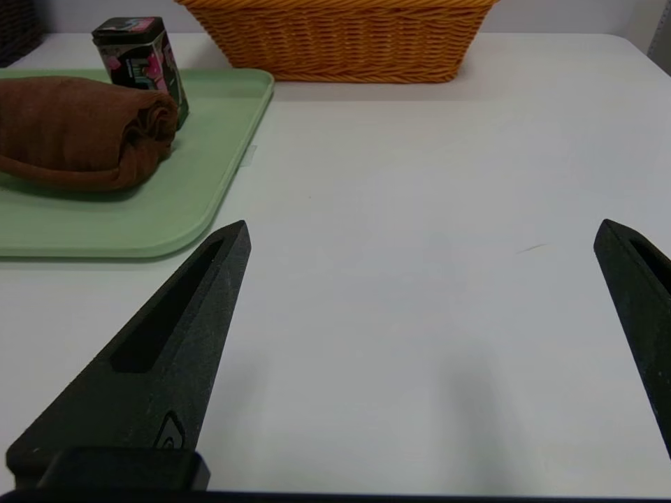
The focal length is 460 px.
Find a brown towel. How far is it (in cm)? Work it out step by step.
Pixel: (75, 133)
Endpoints: (54, 185), (72, 78)
Size in the image = √((72 − 54)² + (185 − 78)²) = 109 px
Real size ≈ 7.0 cm
Distance = focal length × real size ÷ size in the image = 460 × 7.0 ÷ 109 = 29.5 cm
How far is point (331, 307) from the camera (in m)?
0.236
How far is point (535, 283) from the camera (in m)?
0.246
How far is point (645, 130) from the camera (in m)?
0.373
